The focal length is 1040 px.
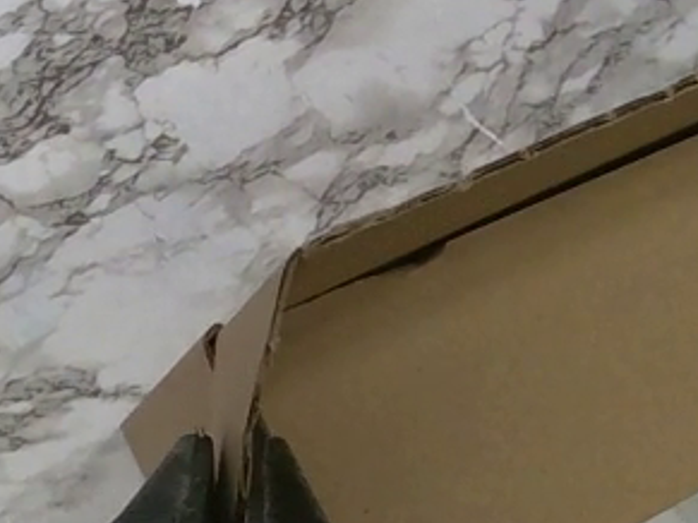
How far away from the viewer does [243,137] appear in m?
0.381

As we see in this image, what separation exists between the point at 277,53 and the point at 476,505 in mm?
233

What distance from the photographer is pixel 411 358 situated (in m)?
0.201

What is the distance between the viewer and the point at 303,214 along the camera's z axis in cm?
37.9

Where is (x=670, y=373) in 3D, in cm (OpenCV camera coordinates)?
(6.4, 2.3, 21.2)

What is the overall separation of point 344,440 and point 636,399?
0.060 m

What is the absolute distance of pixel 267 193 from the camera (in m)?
0.378

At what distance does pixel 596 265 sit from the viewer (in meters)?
0.211

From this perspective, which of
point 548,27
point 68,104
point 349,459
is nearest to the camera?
point 349,459

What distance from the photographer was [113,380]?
35.0 cm

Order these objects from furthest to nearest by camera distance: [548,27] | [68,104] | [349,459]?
[548,27] → [68,104] → [349,459]

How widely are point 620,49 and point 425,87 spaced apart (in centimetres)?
8.4

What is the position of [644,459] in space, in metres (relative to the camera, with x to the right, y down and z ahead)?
(0.059, 0.040, 0.210)

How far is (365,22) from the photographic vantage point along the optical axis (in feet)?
1.321

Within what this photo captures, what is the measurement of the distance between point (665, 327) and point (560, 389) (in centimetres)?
2.6

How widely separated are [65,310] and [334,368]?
18.0 centimetres

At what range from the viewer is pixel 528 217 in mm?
208

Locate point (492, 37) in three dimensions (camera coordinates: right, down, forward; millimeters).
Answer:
(55, -87, 414)

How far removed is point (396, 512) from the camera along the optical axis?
0.647 feet

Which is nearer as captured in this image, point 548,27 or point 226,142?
point 226,142

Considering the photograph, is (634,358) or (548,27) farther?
(548,27)

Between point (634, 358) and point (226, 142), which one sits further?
point (226, 142)

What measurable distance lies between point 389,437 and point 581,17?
0.275 meters
